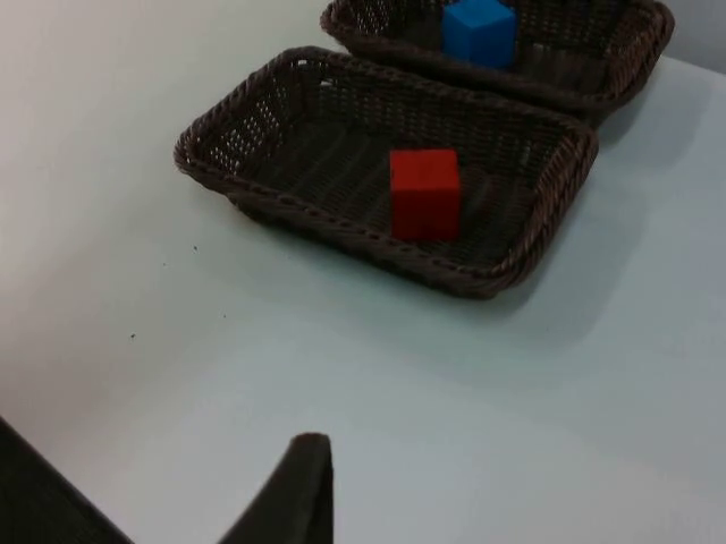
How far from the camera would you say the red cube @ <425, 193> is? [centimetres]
49.2 centimetres

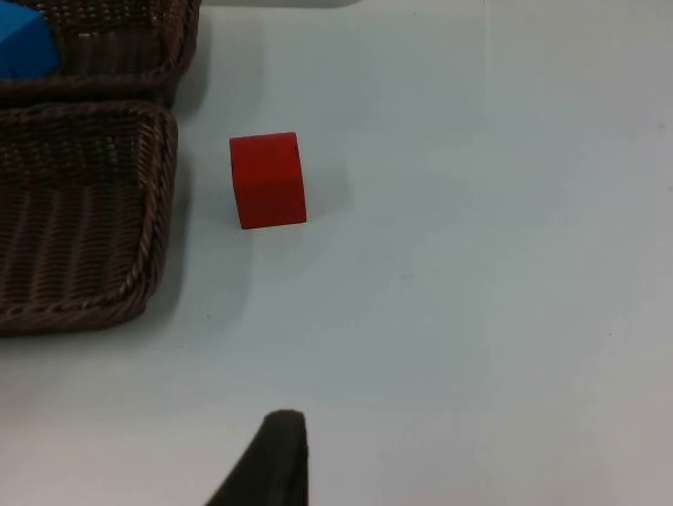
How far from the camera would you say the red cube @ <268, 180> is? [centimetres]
49.3 centimetres

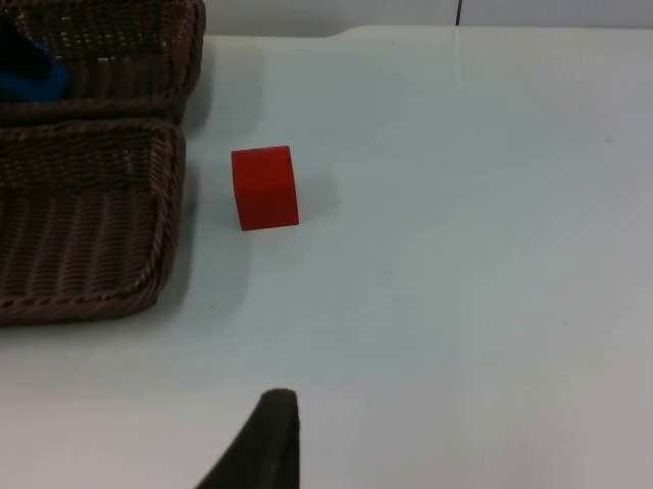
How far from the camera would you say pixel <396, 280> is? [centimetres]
48.7 centimetres

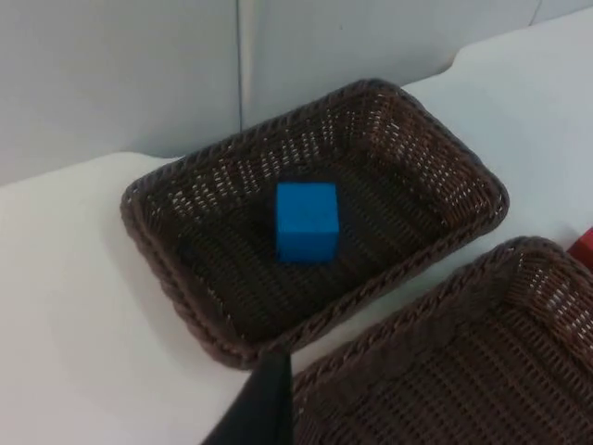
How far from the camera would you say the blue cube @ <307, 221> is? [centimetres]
45.5 centimetres

